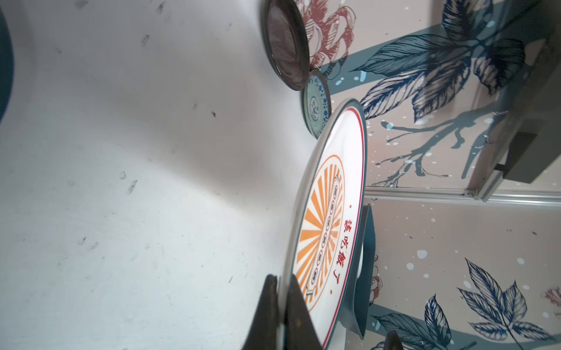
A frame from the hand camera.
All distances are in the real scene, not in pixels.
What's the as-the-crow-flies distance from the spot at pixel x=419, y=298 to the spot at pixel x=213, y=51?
Roughly 35.8 in in a straight line.
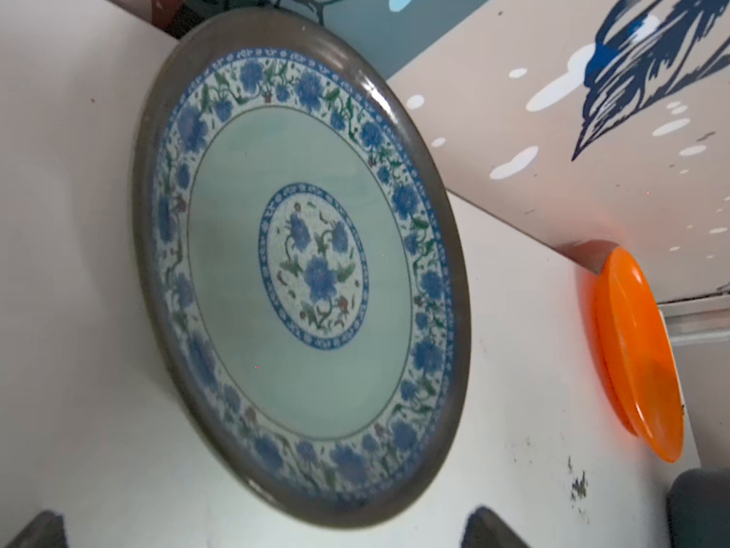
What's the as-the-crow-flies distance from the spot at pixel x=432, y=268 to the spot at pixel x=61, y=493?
Roughly 6.1 in in a straight line.
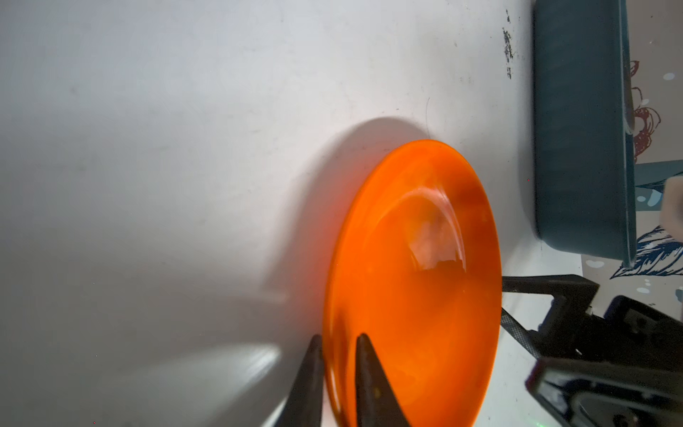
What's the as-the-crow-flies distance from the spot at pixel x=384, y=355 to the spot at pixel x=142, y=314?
Roughly 3.9 in in a straight line.
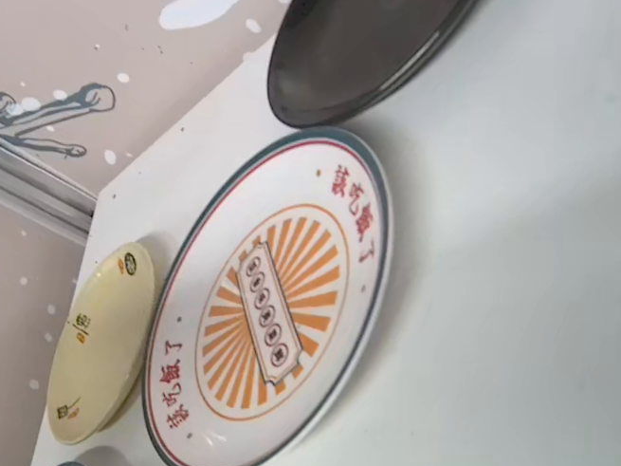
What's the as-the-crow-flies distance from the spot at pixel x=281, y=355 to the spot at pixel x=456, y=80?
Roughly 5.4 in in a straight line.
